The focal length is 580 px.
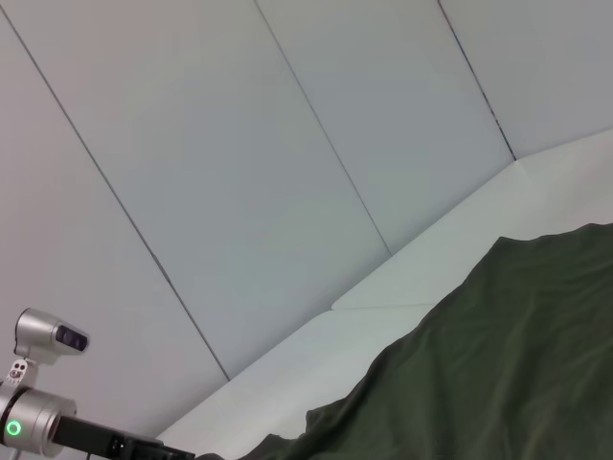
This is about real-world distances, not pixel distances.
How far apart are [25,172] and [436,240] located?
67.2 centimetres

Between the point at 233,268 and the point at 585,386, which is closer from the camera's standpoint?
the point at 585,386

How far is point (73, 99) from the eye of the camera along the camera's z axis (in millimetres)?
893

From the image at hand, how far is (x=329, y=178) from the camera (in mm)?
1094

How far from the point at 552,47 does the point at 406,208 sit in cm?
40.6

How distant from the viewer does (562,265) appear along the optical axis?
638 mm

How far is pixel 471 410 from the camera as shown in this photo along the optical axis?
0.470 m

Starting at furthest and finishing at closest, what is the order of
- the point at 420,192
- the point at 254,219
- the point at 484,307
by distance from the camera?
1. the point at 420,192
2. the point at 254,219
3. the point at 484,307

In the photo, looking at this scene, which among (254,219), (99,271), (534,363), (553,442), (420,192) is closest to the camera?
(553,442)

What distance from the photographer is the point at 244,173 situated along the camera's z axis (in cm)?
101.3

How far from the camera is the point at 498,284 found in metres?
0.687

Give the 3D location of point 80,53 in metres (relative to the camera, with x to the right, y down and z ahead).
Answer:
(-0.357, -0.278, 0.905)

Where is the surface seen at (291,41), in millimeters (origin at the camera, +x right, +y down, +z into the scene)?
(-38, -356, 1086)

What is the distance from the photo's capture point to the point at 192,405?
91.5 centimetres

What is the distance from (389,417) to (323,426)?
0.208ft

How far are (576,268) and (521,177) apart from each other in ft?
1.758

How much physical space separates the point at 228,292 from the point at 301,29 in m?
0.514

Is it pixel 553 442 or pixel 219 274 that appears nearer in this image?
pixel 553 442

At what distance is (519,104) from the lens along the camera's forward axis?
1.226m

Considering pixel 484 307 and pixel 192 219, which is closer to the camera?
pixel 484 307

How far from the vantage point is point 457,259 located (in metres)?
0.879

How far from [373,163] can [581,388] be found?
765 mm

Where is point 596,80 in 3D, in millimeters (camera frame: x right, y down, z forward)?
(523, -280, 1081)
